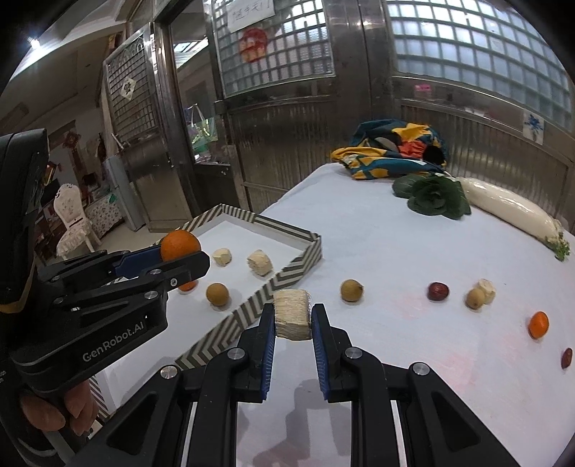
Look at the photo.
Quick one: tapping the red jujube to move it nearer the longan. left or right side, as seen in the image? right
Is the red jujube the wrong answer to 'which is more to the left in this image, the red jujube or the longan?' yes
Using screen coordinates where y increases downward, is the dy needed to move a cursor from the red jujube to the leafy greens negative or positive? negative
